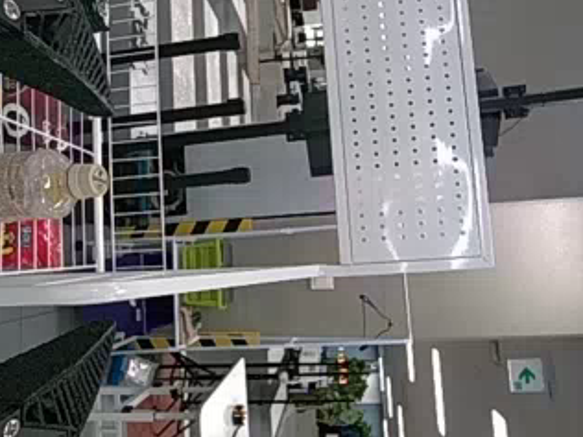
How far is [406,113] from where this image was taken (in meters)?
0.54

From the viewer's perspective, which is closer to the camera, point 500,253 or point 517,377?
point 500,253

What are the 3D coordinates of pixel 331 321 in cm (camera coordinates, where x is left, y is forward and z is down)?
(-19.2, 198.6, 51.0)

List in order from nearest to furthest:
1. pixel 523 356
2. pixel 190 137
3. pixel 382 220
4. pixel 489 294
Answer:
pixel 382 220 → pixel 190 137 → pixel 489 294 → pixel 523 356

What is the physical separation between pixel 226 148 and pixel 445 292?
139.9 centimetres

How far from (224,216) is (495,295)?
1409 millimetres

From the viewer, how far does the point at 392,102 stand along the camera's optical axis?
1.789ft

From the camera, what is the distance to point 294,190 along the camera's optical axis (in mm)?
2188

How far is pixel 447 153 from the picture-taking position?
526 mm

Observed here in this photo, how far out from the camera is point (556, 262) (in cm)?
187.8

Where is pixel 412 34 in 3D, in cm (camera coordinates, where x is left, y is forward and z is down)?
(-16.8, 56.4, -25.8)

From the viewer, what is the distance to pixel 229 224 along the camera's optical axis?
2.17 meters

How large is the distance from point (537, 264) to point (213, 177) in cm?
153.4

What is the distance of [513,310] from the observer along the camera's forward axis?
1.87 meters

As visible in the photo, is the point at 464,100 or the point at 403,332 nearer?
the point at 464,100

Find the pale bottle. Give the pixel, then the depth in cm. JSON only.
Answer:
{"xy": [23, 185], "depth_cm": 31.3}

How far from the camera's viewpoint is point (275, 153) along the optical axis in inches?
88.59

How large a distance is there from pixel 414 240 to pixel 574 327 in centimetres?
174.9
